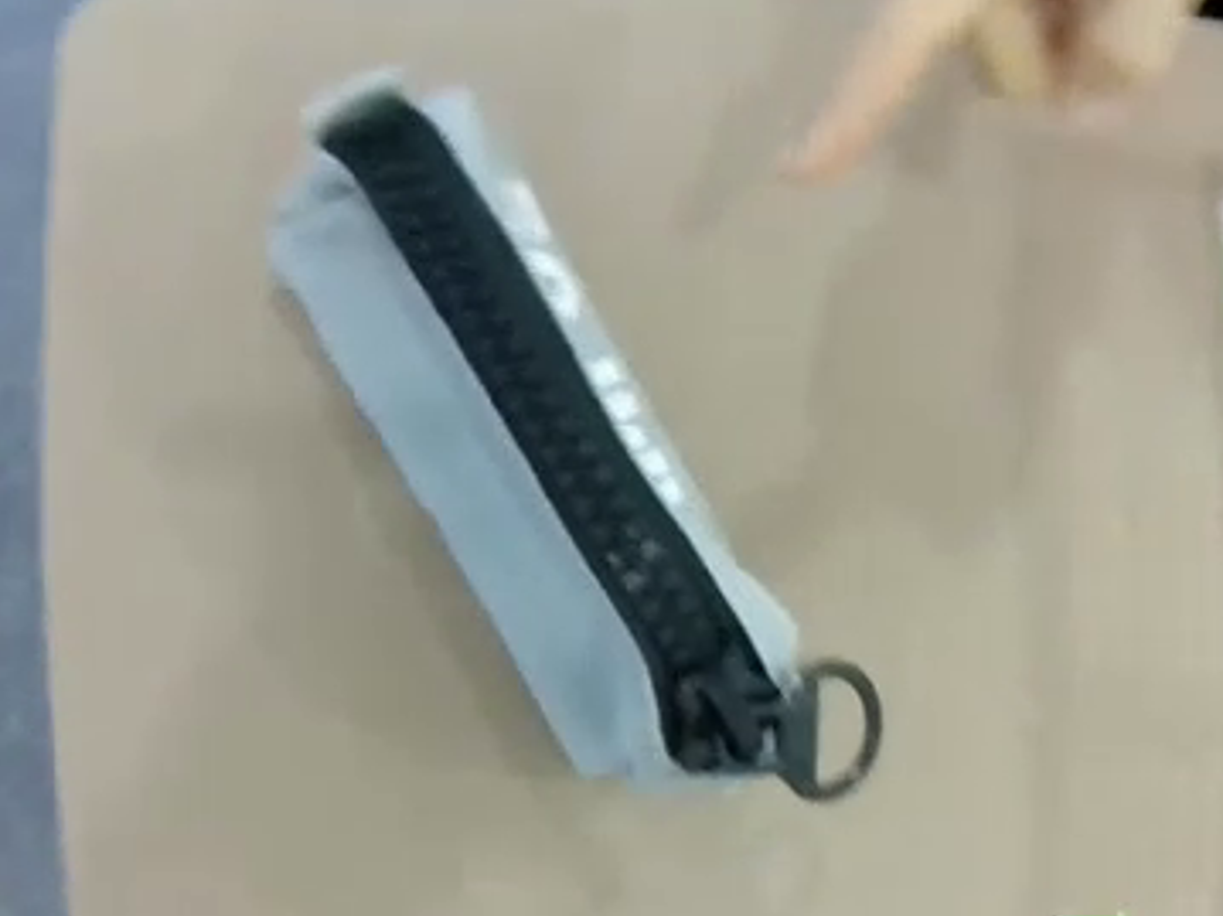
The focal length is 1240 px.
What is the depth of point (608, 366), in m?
0.333
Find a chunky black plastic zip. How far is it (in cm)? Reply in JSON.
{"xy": [727, 720], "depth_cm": 32.2}
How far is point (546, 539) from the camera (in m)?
0.366
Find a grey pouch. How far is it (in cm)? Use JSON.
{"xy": [424, 267], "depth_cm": 30.4}
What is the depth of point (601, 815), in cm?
40.5
